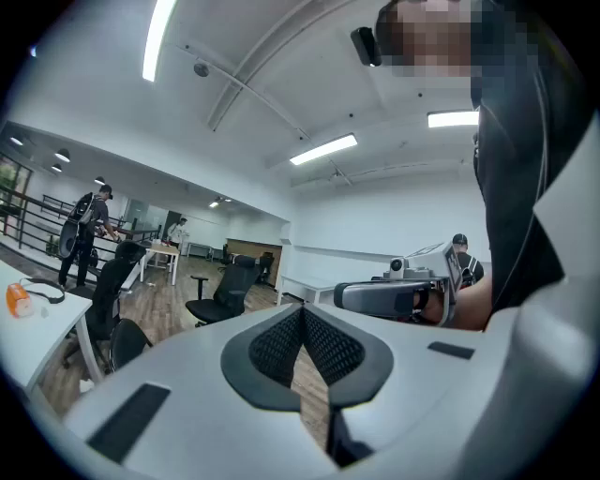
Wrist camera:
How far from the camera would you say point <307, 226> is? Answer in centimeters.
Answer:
377.4 cm, roughly.
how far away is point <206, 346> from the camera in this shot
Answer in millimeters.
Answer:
The depth is 53 mm.
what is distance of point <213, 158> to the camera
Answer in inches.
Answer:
I'd estimate 94.2 in.
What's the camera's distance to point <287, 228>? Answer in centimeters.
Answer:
Depth: 406.3 cm.
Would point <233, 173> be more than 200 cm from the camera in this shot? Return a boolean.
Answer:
true
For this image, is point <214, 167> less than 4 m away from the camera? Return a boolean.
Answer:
true
